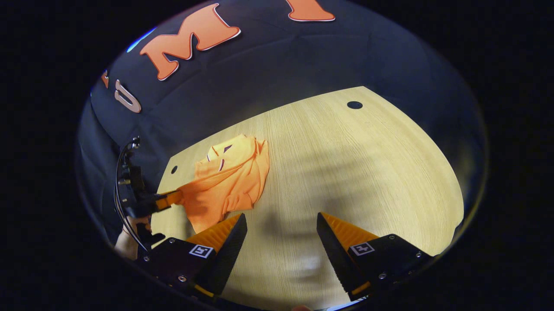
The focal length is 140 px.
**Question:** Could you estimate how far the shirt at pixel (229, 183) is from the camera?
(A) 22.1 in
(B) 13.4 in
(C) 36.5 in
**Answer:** B

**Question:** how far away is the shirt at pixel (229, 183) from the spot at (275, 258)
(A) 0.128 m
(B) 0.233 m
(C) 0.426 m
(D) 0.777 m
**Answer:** B

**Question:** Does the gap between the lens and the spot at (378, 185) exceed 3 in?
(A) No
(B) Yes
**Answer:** B

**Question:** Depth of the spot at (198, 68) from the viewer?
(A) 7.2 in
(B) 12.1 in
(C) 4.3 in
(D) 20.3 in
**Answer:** B

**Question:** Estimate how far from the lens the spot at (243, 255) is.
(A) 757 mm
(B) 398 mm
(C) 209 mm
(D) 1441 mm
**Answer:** C

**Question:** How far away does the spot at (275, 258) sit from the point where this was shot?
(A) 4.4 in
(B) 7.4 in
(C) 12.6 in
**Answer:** B

